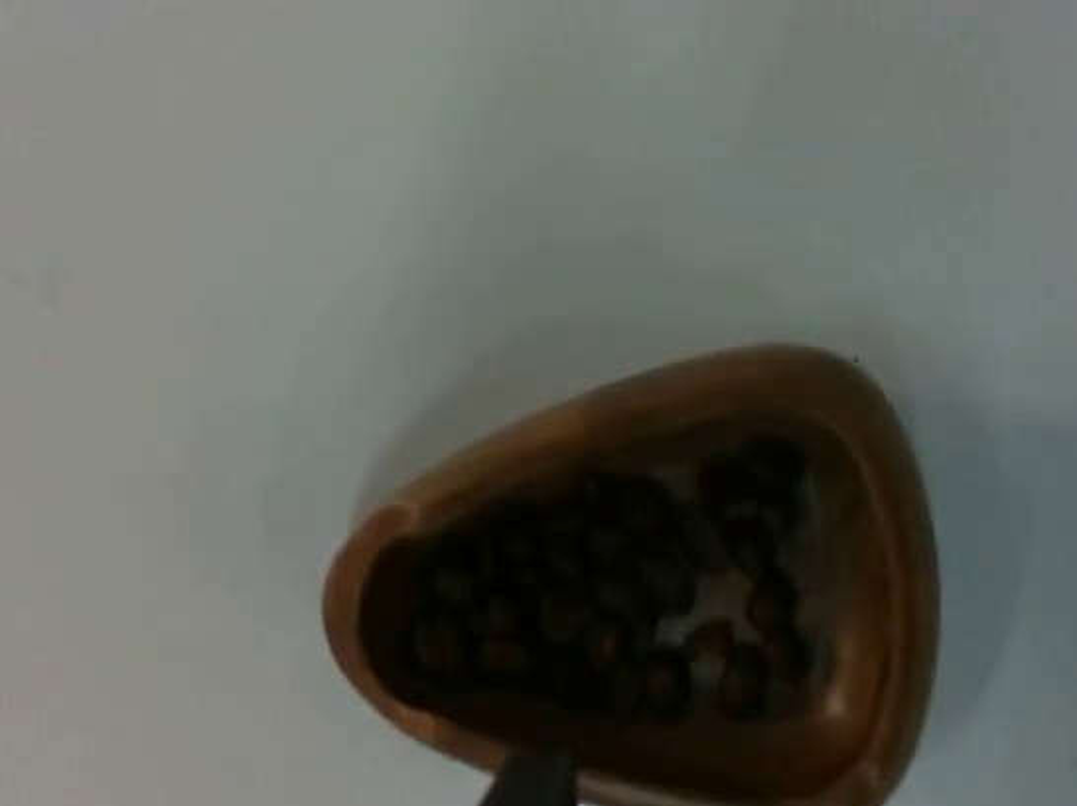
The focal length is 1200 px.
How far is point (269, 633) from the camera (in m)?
0.20
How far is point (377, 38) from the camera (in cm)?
19.4
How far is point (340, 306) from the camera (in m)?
0.20
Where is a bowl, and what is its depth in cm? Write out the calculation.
Pixel: (809, 769)
Endpoints: (324, 590), (935, 590)
Apparent span = 935 - 324 = 611 px
Actual span ≈ 9.1 cm
Distance = focal length × actual span / apparent span = 1200 × 9.1 / 611 = 17.9 cm
